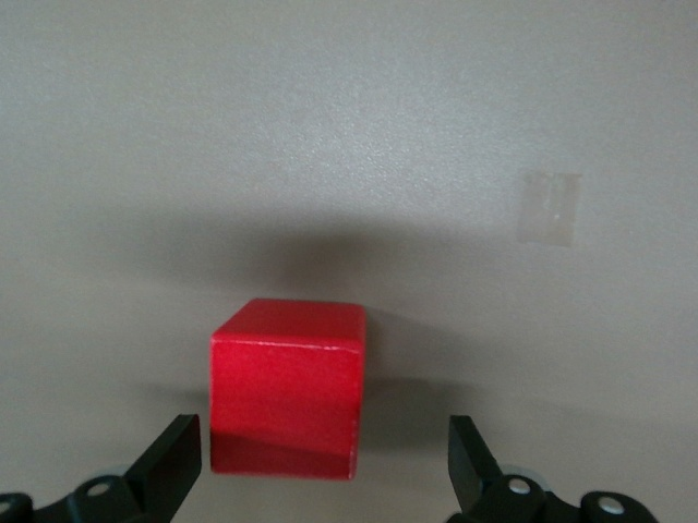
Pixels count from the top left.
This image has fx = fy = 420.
Operator: distance the red block at column 287, row 403 and the surface at column 59, row 135
Robot: about 14.3 centimeters
Operator: At what distance from the camera does the red block at column 287, row 403 appear?
Robot: about 14.0 centimeters
Operator: Camera-to-surface at column 650, row 189 range?
Robot: about 16.8 centimeters
Operator: Please verify whether the lens is less than 10 centimeters from the surface at column 382, row 295. Reply YES or NO.
Robot: NO
Operator: From this vantage point, how far off is the surface at column 328, row 108?
Robot: about 16.7 centimeters
